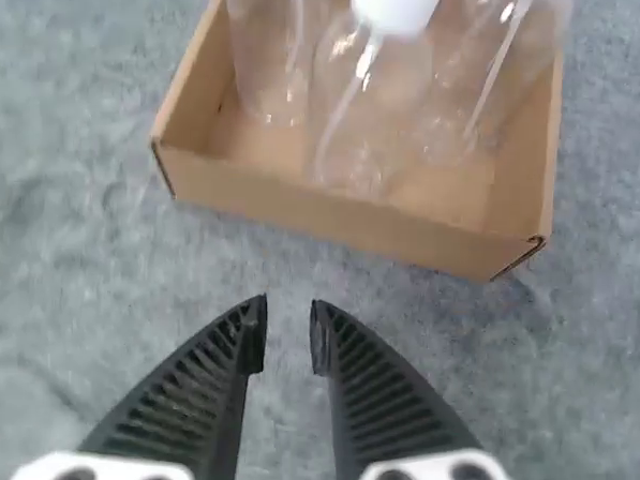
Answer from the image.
So how far away from us is pixel (277,8) in this picture? Round it.
Answer:
Its depth is about 0.20 m.
i need the depth for pixel (509,334)
Round it.
Answer:
0.22 m or so.
Is pixel (518,234) out past 0.09 m from the camera? Write 1 for yes and 0 for no.
Answer:
1
